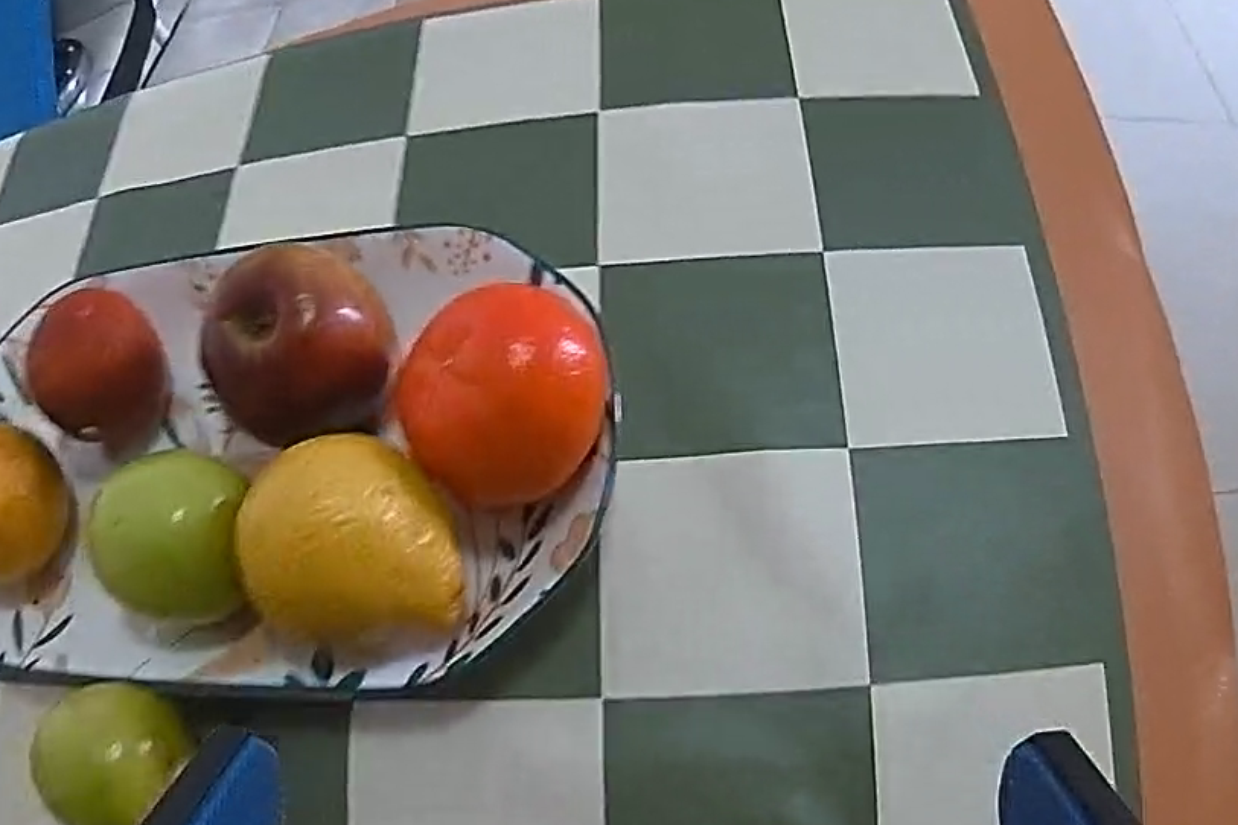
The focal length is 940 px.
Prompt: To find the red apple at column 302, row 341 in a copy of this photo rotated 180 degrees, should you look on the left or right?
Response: right

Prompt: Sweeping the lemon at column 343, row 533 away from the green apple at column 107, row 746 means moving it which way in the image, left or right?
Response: right

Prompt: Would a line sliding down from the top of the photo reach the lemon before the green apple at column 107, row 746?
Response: yes

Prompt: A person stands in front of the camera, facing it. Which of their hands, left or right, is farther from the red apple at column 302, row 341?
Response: left

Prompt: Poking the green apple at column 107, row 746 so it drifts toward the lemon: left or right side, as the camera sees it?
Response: left

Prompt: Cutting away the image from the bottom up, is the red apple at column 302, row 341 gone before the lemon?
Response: no

